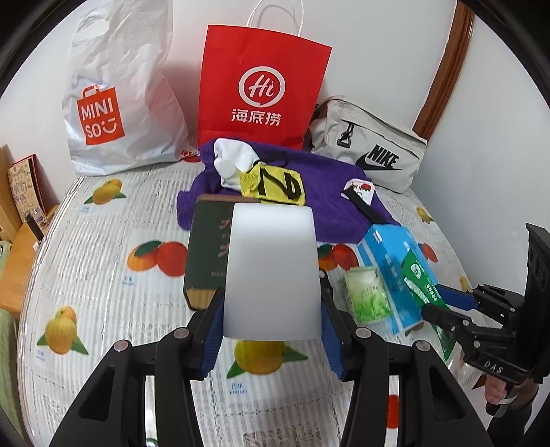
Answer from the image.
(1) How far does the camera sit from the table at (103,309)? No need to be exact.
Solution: 17 centimetres
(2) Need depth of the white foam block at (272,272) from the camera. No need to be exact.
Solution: 11 centimetres
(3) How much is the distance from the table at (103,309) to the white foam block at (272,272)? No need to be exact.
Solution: 21 centimetres
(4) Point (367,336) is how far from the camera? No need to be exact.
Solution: 7 centimetres
